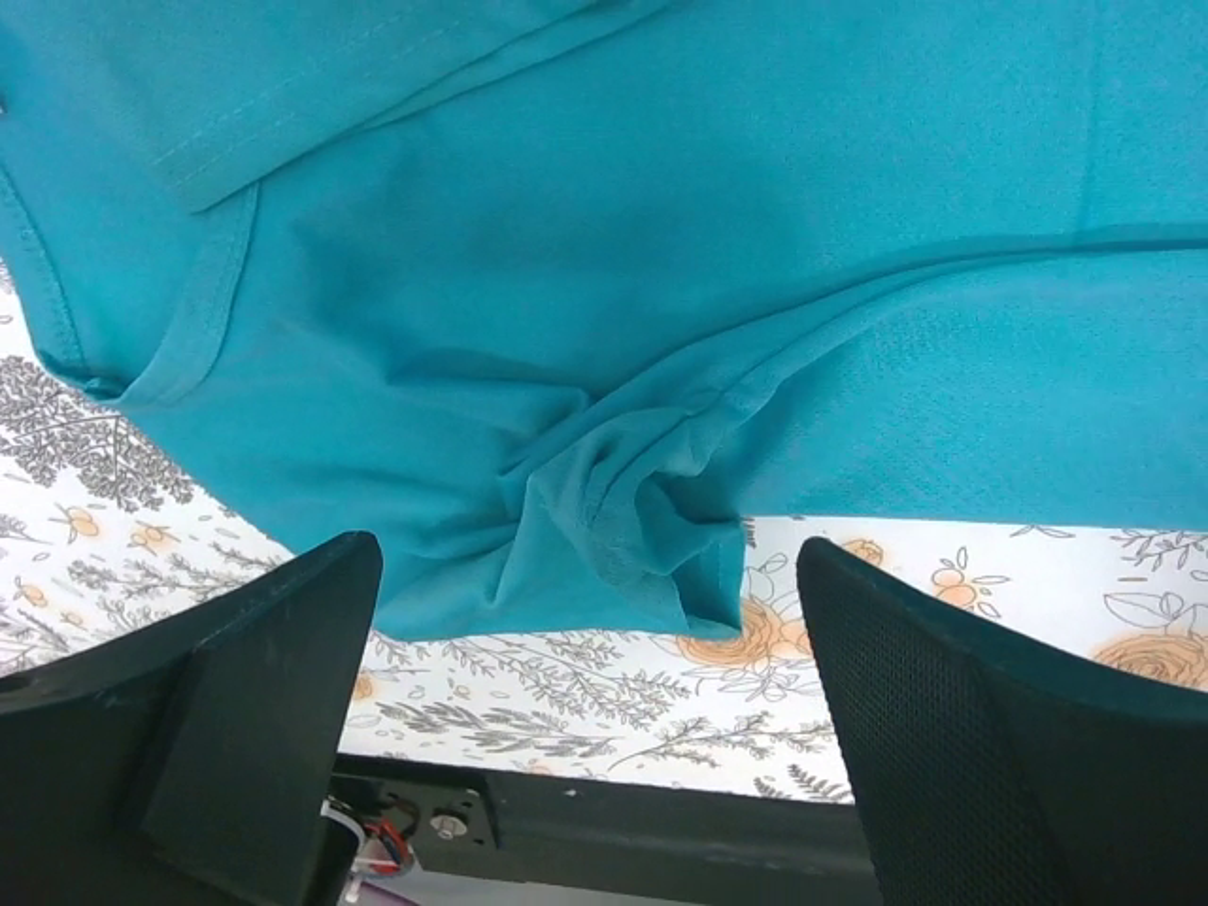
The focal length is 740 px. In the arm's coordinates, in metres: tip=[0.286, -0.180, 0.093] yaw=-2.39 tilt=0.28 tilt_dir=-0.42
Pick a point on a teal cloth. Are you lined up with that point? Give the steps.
Teal cloth: pixel (531, 291)
Going straight down, the gripper lands at: (606, 419)
Offset right in the picture ~ -0.023 m
Offset up in the picture ~ 0.023 m
Picture right, in the arm's axes = (cos(yaw), sin(yaw)) = (cos(-2.39), sin(-2.39)) = (-0.731, -0.683)
Picture up, in the arm's axes = (-sin(yaw), cos(yaw)) = (0.683, -0.731)
Move = offset right * picture right + offset up * picture up = -0.023 * (-0.731, -0.683) + 0.023 * (0.683, -0.731) = (0.033, -0.001) m
Target = tip + move = (0.286, -0.180) + (0.033, -0.001) = (0.319, -0.181) m
Distance to move = sqrt(0.033**2 + (-0.001)**2) = 0.033 m
Lined up (within 0.02 m)? 0.033 >= 0.02, so no
